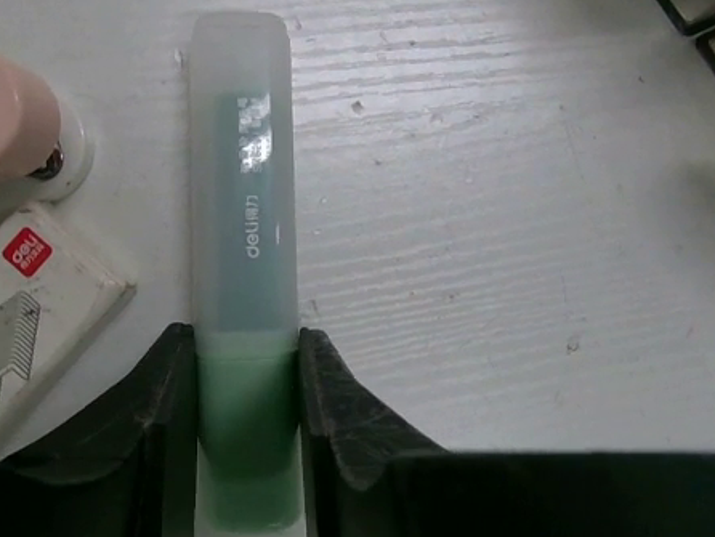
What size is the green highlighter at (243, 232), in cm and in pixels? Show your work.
Actual size: about 12.0 cm
Opposite edges: (238, 12), (252, 532)
Size in the image = sqrt((252 - 238)^2 + (532 - 12)^2) = 520 px
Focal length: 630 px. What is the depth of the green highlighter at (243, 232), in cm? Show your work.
Depth = focal length * actual size / size in the image = 630 * 12.0 / 520 = 14.5 cm
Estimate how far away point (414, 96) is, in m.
0.16
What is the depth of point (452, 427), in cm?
15.8
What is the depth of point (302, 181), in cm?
15.5
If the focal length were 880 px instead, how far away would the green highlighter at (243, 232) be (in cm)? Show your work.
Depth = focal length * actual size / size in the image = 880 * 12.0 / 520 = 20.3 cm
